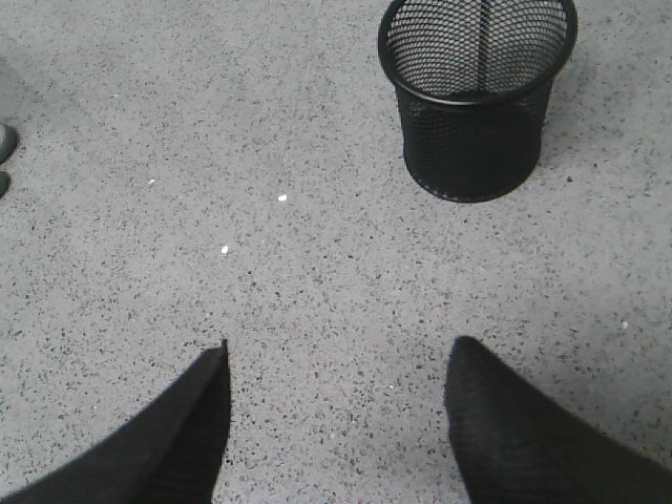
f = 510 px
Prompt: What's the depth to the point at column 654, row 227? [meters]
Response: 0.279 meters.

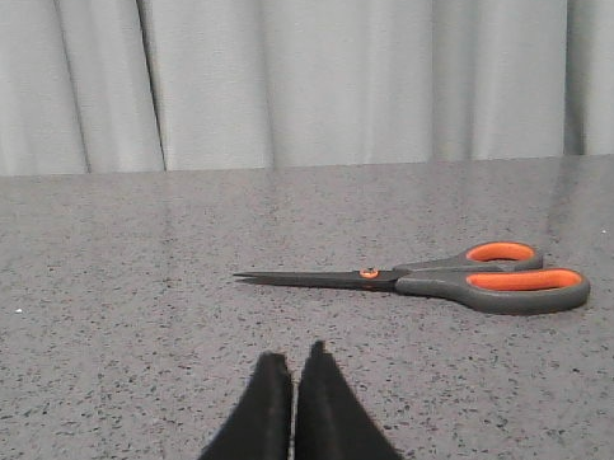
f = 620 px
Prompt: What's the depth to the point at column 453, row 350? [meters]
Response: 0.311 meters.

